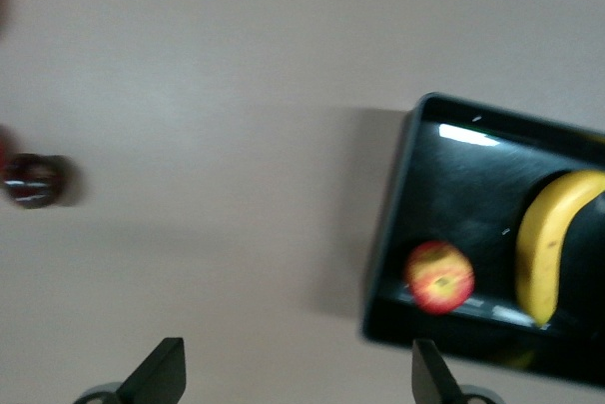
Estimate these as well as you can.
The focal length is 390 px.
Up/down to aim the gripper at the dark plum-like fruit near (32, 179) (camera frame) - Up
the dark plum-like fruit near (32, 179) along-axis offset from fingertips - 10 inches
lateral correction for the dark plum-like fruit near (32, 179) - Left
